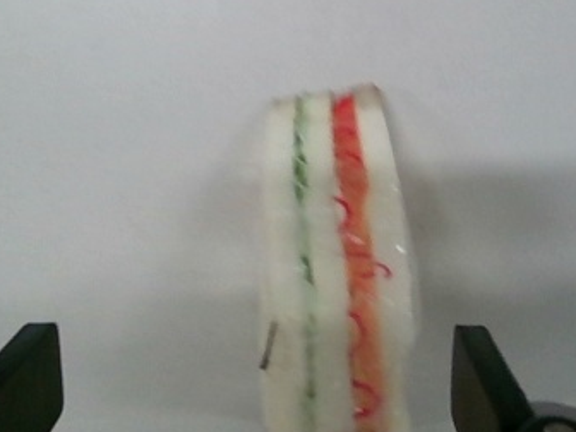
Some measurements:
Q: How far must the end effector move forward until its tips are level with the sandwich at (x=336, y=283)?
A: around 0.068 m
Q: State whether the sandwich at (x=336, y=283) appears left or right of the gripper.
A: right
